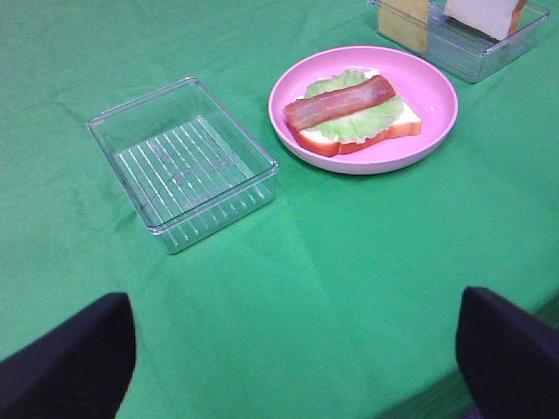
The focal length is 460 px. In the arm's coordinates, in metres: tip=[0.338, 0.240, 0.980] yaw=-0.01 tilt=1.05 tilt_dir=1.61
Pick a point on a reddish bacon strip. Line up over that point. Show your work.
Reddish bacon strip: pixel (305, 113)
Going straight down, the gripper lands: below the picture
Gap right in the picture ≈ 0.001 m
Gap up in the picture ≈ 0.348 m
Picture right, in the arm's axes = (cos(yaw), sin(yaw)) = (cos(-0.01), sin(-0.01)) = (1.000, -0.010)
Picture up, in the arm's axes = (-sin(yaw), cos(yaw)) = (0.010, 1.000)
Move = gap right × picture right + gap up × picture up = 0.001 × (1.000, -0.010) + 0.348 × (0.010, 1.000) = (0.004, 0.348) m
Target = tip + move = (0.338, 0.240) + (0.004, 0.348) = (0.342, 0.588) m
Length of the move = √(0.004² + 0.348²) = 0.348 m
Lined up already (within 0.02 m)? 0.348 ≥ 0.02, so no
